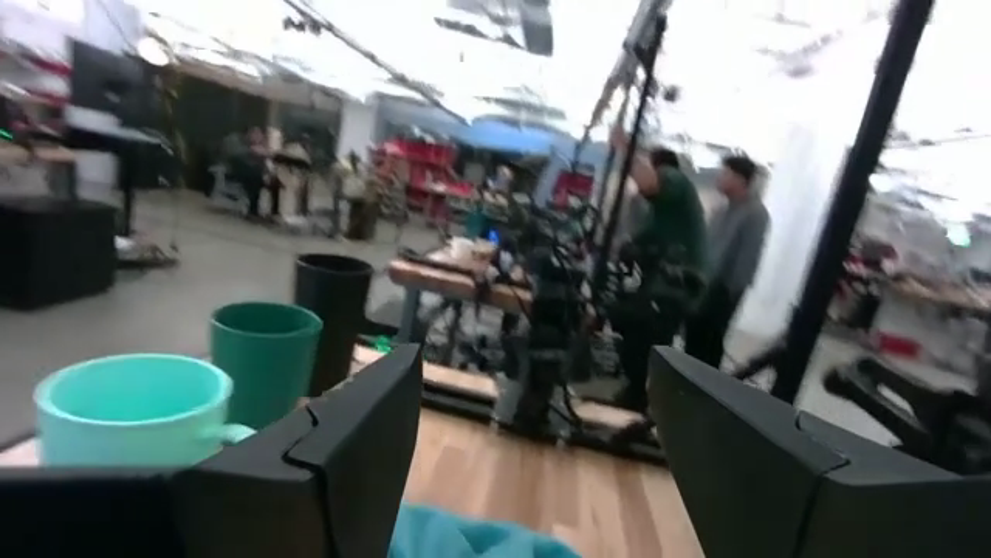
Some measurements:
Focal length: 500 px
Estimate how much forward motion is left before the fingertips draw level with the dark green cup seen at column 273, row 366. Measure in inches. 8.8 inches
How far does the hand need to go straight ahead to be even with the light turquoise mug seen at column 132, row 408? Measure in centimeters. 15.9 centimeters
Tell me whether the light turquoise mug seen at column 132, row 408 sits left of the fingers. yes
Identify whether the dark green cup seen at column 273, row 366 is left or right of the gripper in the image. left
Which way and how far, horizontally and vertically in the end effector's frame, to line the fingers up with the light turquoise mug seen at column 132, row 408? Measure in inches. left 9.1 inches; down 4.6 inches
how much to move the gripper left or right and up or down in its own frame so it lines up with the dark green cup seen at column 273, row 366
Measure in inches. left 6.9 inches; down 5.0 inches
